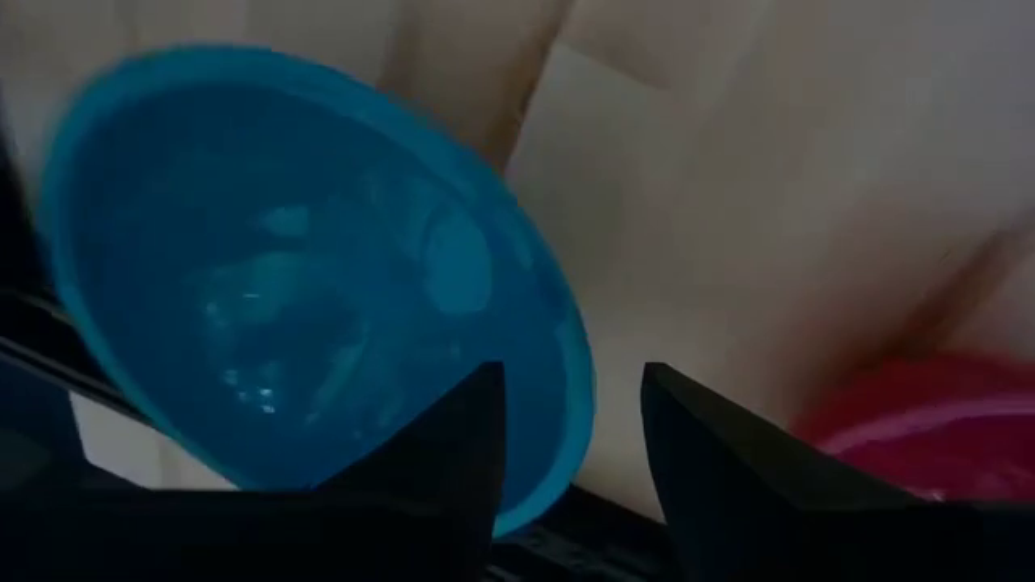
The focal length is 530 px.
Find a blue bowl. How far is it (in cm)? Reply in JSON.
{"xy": [306, 291], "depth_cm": 18.2}
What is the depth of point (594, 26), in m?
0.140
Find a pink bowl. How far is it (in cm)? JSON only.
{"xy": [930, 422], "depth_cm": 11.9}
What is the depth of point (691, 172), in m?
0.153
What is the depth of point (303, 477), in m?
0.186
